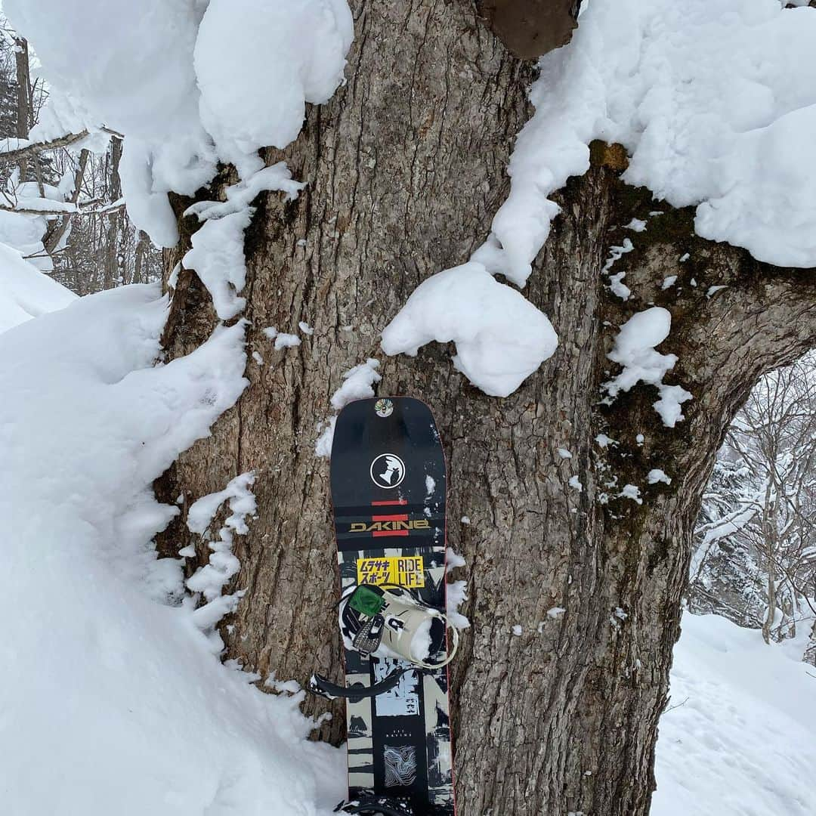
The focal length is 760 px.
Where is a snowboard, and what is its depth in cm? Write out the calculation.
Pixel: (394, 557)
Endpoints: (384, 400), (416, 814)
Span in pixels = √((416 − 384)² + (814 − 400)²) = 415 px
True span ≈ 104.6 cm
Depth = focal length × true span / span in pixels = 760 × 104.6 / 415 = 191.6 cm
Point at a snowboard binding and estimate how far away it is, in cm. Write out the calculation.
Pixel: (389, 635)
Endpoints: (309, 681), (445, 614)
Span in pixels = √((445 − 309)² + (681 − 614)²) = 152 px
True span ≈ 37.1 cm
Depth = focal length × true span / span in pixels = 760 × 37.1 / 152 = 185.5 cm
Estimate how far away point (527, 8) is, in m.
1.70
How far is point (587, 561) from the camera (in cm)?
188.3
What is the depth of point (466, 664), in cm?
185.3
